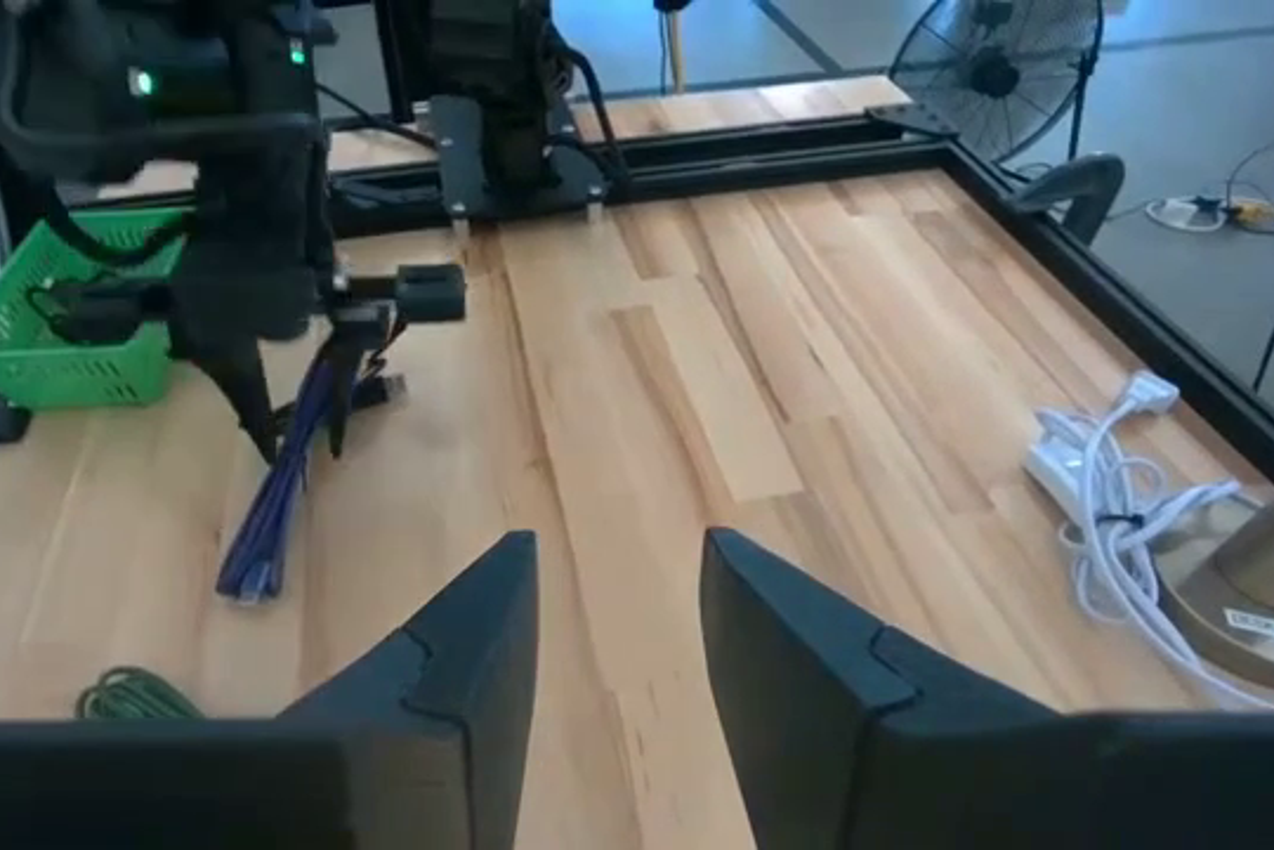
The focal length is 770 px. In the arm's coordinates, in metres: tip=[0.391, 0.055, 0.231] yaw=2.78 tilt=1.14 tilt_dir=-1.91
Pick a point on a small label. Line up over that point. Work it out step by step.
Small label: pixel (1244, 622)
Spot straight below the gripper: below the image
Gap right in the image: about 0.294 m
Gap up in the image: about 0.116 m
Image right, in the arm's axes = (cos(yaw), sin(yaw)) = (cos(2.78), sin(2.78)) = (-0.935, 0.354)
Image up, in the arm's axes = (-sin(yaw), cos(yaw)) = (-0.354, -0.935)
Move = gap right * image right + gap up * image up = 0.294 * (-0.935, 0.354) + 0.116 * (-0.354, -0.935) = (-0.316, -0.004) m
Goal = tip + move = (0.391, 0.055) + (-0.316, -0.004) = (0.075, 0.051) m
Distance to move = sqrt((-0.316)^2 + (-0.004)^2) = 0.316 m
Lined up before the move (within 0.02 m)? 0.316 >= 0.02, so no
